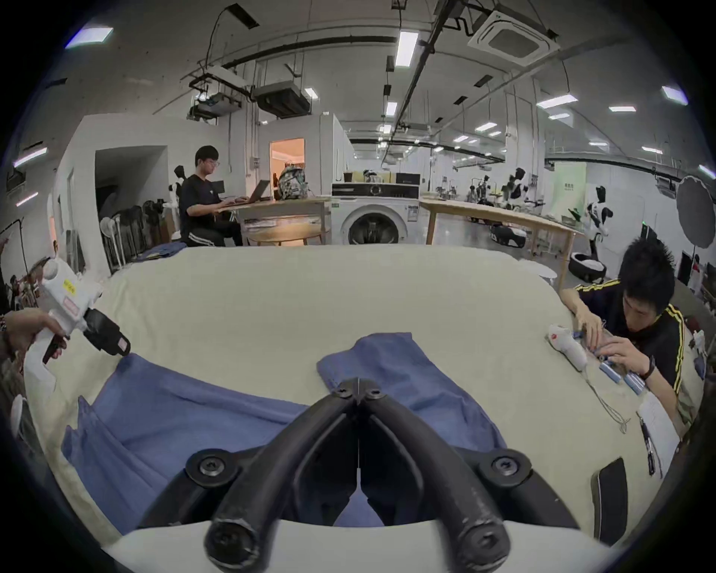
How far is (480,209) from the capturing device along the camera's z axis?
1292 millimetres

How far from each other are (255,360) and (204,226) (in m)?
1.682

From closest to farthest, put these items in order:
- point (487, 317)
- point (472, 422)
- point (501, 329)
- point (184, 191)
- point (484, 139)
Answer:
1. point (472, 422)
2. point (501, 329)
3. point (487, 317)
4. point (184, 191)
5. point (484, 139)

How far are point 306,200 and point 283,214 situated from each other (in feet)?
0.792

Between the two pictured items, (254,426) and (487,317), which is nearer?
(254,426)

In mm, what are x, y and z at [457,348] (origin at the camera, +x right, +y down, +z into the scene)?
(181, 113, 349)

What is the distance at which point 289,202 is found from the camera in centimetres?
142.4

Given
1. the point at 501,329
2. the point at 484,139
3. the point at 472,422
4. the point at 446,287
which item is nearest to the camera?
the point at 472,422

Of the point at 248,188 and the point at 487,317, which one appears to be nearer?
the point at 487,317

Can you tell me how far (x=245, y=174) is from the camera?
4.885 meters

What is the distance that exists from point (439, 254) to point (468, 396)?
2.217ft

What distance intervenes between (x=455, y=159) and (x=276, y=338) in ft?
28.475

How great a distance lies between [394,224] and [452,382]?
49.58 inches

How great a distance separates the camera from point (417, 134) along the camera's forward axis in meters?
6.643

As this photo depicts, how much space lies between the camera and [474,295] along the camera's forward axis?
522 millimetres

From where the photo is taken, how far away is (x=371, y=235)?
1463 millimetres

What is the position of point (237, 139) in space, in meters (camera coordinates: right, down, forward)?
(-3.388, -4.152, 4.406)

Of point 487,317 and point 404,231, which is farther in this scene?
point 404,231

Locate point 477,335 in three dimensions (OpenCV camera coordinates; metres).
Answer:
(0.240, 0.098, 0.377)

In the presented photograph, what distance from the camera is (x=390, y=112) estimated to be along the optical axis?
544.3 cm

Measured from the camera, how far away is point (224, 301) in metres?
0.479

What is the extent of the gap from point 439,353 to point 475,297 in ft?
0.852

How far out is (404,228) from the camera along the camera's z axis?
139.4cm
